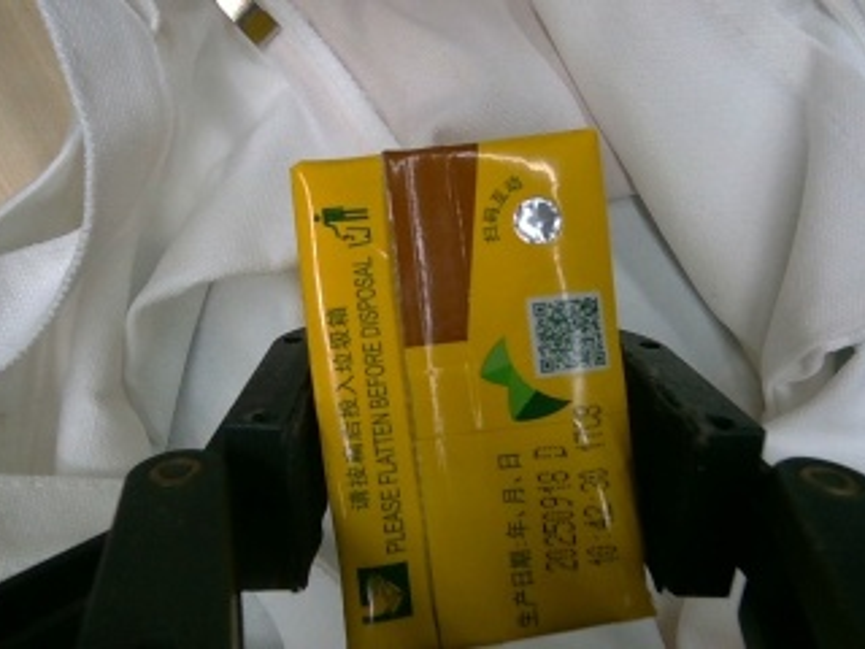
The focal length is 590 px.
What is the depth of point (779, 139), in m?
0.162
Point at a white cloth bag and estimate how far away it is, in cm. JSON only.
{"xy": [785, 109], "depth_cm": 16.0}
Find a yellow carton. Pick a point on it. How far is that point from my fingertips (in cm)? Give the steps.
Where the fingertips would meet: at (451, 358), depth: about 11.2 cm
Yellow carton: at (455, 233), depth: about 7.2 cm
Ahead = object depth - fingertip depth = 7.2 - 11.2 = -4.0 cm
Right of the fingertips: about -0.3 cm
Down from the fingertips: about -1.8 cm
Straight-line distance = sqrt(ahead^2 + right^2 + down^2) = sqrt((-4.0)^2 + (-0.3)^2 + (-1.8)^2) = 4.4 cm
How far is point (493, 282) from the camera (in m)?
0.072
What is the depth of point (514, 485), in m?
0.074
